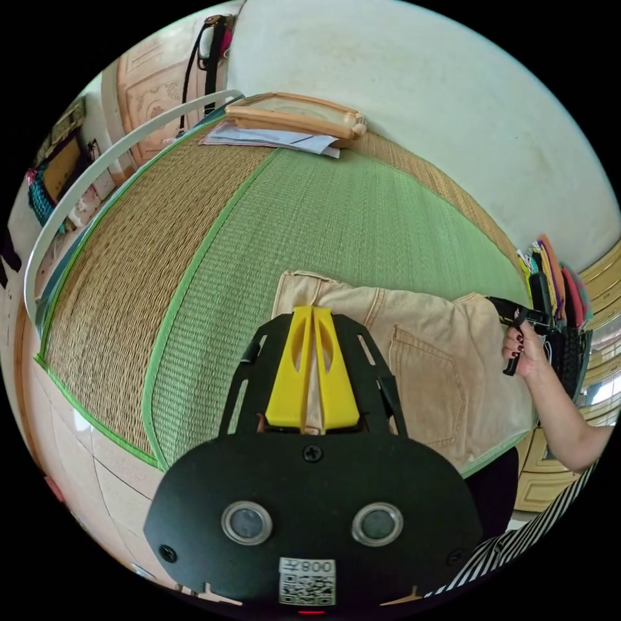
Of the spot at pixel (394,468) and the spot at pixel (341,247), the lower depth value goes to the spot at pixel (394,468).
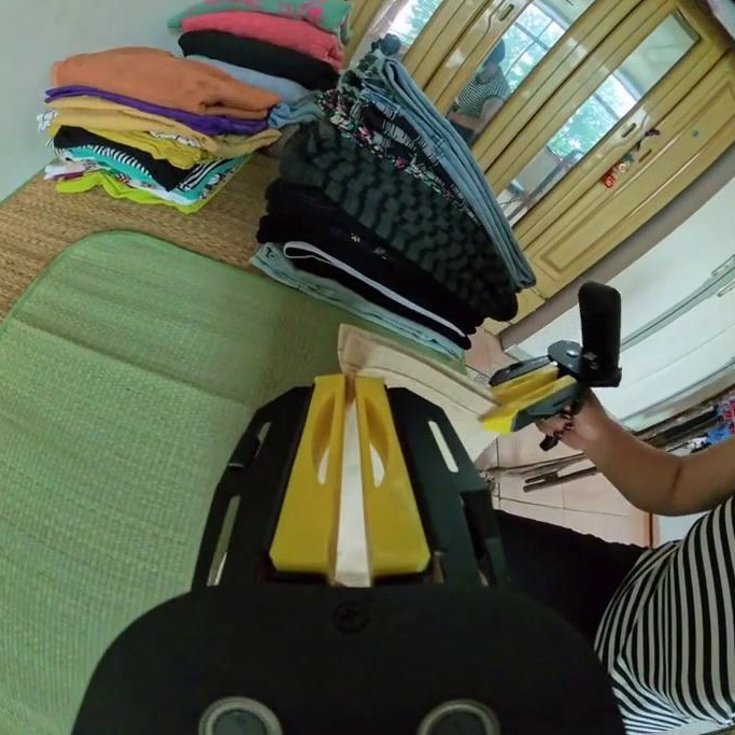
Of the spot at pixel (500,352) and the spot at pixel (566,248), the lower depth value goes to the spot at pixel (566,248).
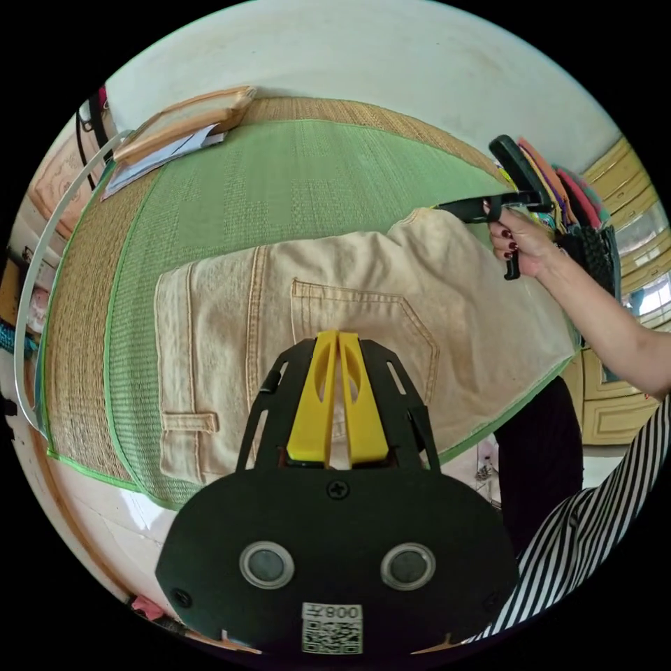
Of the spot at pixel (232,285) and the spot at pixel (451,456), the lower depth value goes to the spot at pixel (232,285).
